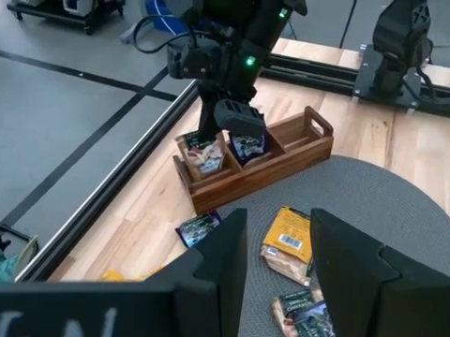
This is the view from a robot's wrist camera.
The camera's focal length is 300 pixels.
Query: How far is the wooden tray at column 256, row 162 from my fingertips? Round it.
Result: Around 0.38 m
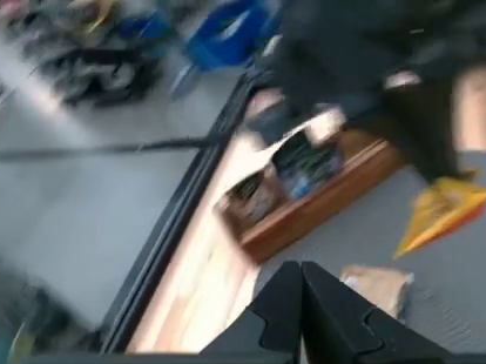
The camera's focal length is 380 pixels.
Query: How far is the packet at column 440, row 211 from my fingertips? Round it.
Result: Around 0.12 m
